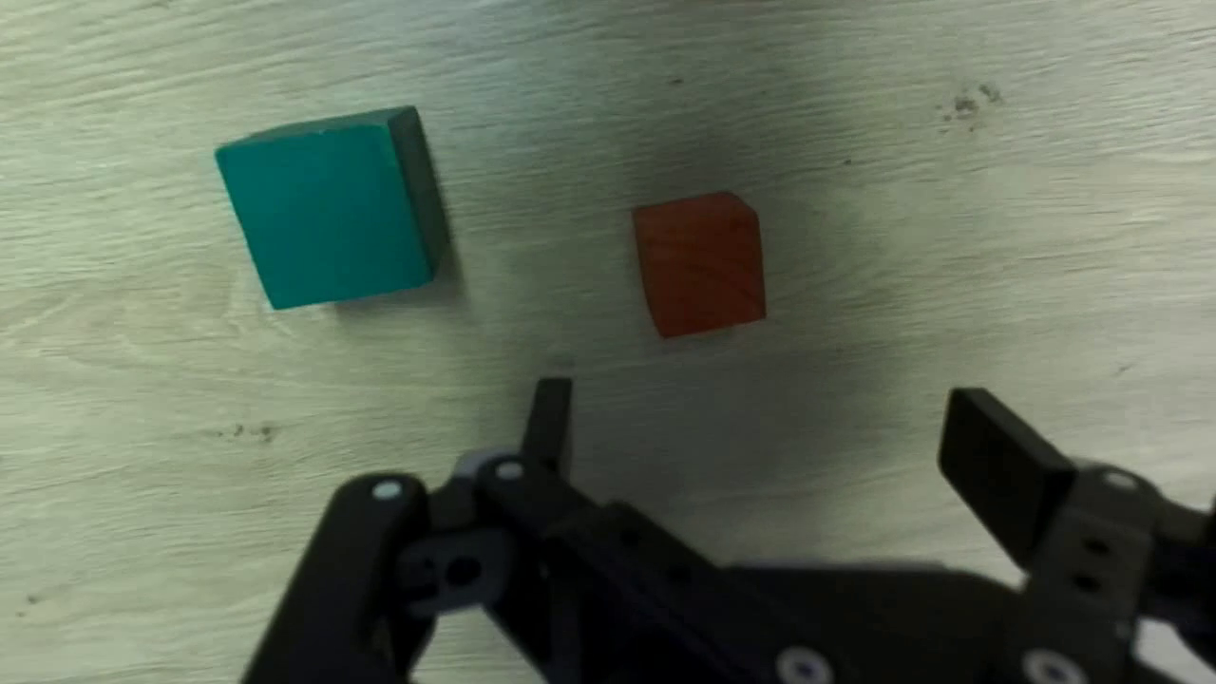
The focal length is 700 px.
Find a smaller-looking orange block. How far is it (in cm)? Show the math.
Position in the image: (704, 263)
Edges: (690, 197), (714, 331)
Size in the image = √((714 − 690)² + (331 − 197)²) = 136 px
Physical size ≈ 5.1 cm
Distance from the camera = focal length × physical size / size in the image = 700 × 5.1 / 136 = 26.2 cm
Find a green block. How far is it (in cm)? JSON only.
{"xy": [328, 211], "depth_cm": 20.4}
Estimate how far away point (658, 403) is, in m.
0.302
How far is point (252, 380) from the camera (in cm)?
27.6
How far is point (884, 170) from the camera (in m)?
0.271
